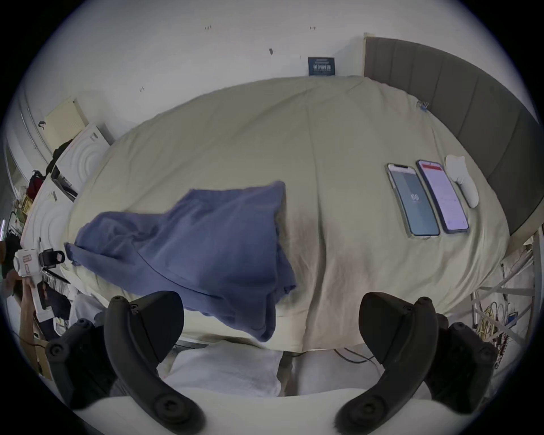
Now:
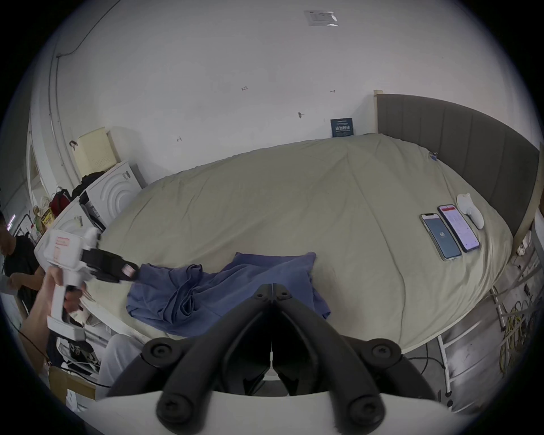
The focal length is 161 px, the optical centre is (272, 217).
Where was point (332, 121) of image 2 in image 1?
[310, 58]
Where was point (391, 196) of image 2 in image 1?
[349, 135]
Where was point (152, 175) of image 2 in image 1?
[119, 130]
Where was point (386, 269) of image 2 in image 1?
[305, 232]
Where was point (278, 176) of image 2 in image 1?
[222, 113]
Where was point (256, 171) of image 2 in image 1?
[204, 110]
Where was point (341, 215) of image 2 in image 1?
[268, 153]
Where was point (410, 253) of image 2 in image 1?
[353, 214]
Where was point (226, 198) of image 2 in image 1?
[165, 142]
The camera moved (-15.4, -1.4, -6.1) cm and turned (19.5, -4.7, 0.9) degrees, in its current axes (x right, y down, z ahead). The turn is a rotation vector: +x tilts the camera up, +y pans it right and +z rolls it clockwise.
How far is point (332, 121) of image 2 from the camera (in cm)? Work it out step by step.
Match in image 1: (310, 58)
Lens distortion: too large to triangulate
Depth by eye ≈ 100.4 cm
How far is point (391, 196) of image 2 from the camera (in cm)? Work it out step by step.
Match in image 1: (349, 135)
Lens distortion: too large to triangulate
Depth by eye ≈ 37.8 cm
